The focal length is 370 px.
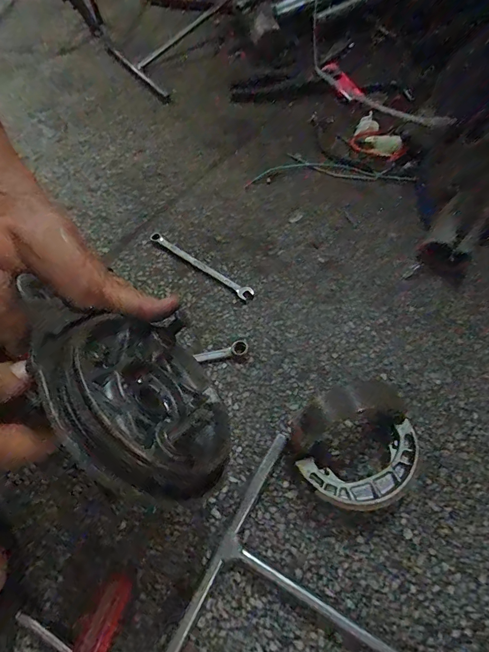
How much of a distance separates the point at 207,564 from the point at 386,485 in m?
0.15

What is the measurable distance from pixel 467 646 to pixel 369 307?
0.27 m

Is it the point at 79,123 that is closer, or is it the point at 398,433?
the point at 398,433

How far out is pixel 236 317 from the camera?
0.38 metres

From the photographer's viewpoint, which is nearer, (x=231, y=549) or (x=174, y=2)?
(x=231, y=549)

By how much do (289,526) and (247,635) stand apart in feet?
0.25

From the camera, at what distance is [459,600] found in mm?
273

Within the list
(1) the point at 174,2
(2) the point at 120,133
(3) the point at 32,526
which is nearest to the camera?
(3) the point at 32,526

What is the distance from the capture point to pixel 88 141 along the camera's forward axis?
20.26 inches

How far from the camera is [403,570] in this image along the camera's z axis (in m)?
0.28

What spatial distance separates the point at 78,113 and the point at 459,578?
707mm

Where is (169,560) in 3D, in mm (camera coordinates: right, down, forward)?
(-58, 180, 287)

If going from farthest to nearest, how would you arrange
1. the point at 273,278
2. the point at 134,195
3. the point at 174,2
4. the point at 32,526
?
1. the point at 174,2
2. the point at 134,195
3. the point at 273,278
4. the point at 32,526

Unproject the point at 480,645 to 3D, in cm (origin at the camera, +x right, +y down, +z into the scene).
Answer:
(16.4, 22.3, 26.0)

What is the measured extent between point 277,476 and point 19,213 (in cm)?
26.8

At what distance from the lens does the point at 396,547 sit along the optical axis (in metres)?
0.29

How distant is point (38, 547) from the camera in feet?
0.95

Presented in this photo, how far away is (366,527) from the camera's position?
293 mm

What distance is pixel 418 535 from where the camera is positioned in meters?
0.29

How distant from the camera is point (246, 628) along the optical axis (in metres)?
0.27

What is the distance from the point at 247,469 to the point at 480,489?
19.2 centimetres

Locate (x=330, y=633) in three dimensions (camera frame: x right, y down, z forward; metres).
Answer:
(0.061, 0.217, 0.262)

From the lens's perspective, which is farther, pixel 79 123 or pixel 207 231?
pixel 79 123
